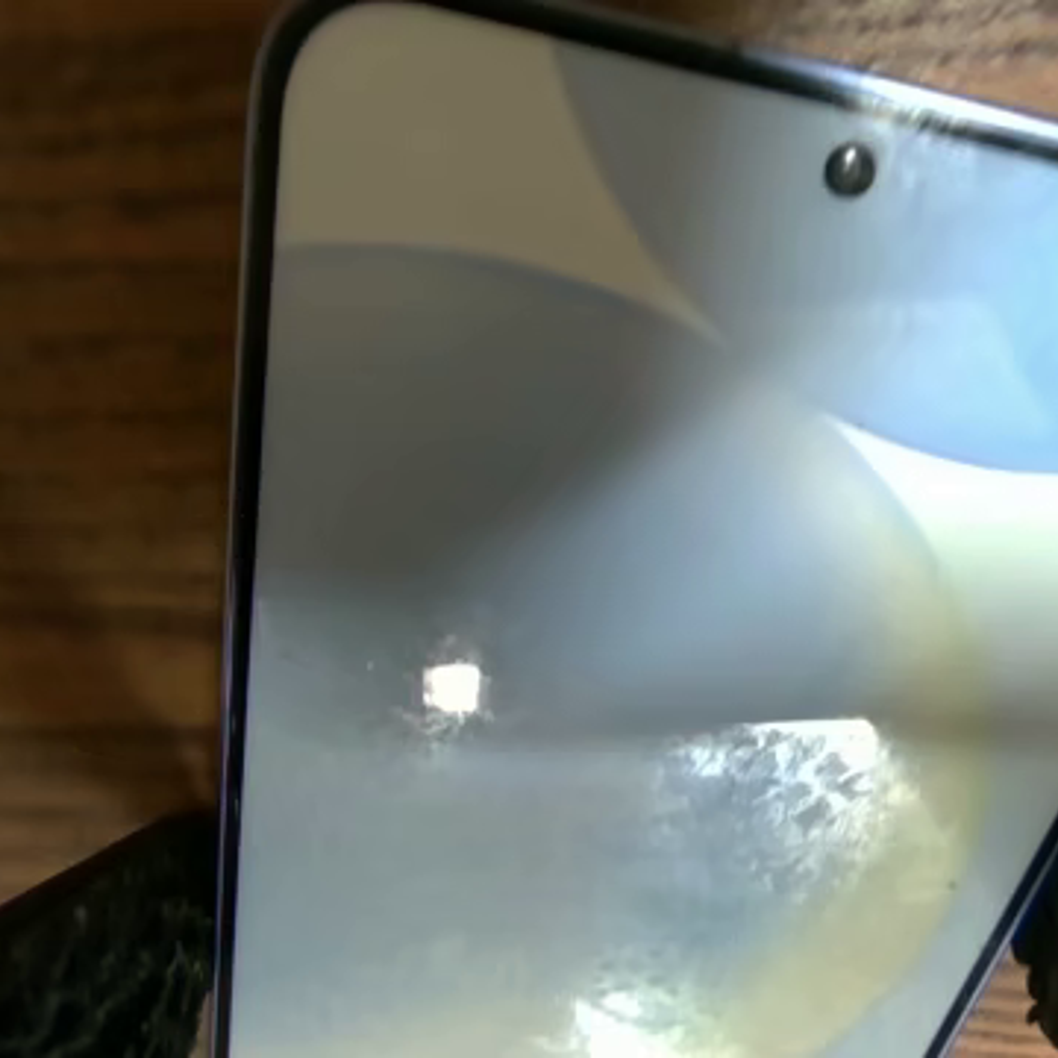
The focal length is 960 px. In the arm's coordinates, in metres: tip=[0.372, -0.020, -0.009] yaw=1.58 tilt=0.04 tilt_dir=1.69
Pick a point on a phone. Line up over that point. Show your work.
Phone: at (786, 365)
Where the gripper would land: (631, 868)
Error right in the picture ≈ 0.010 m
Error up in the picture ≈ 0.053 m
Picture right, in the arm's axes = (cos(yaw), sin(yaw)) = (cos(1.58), sin(1.58)) = (-0.009, 1.000)
Picture up, in the arm's axes = (-sin(yaw), cos(yaw)) = (-1.000, -0.009)
Move = error right * picture right + error up * picture up = 0.010 * (-0.009, 1.000) + 0.053 * (-1.000, -0.009) = (-0.053, 0.010) m
Goal = tip + move = (0.372, -0.020) + (-0.053, 0.010) = (0.319, -0.010) m
Length of the move = sqrt((-0.053)^2 + 0.010^2) = 0.054 m
Already lined up (within 0.02 m)? 0.054 >= 0.02, so no
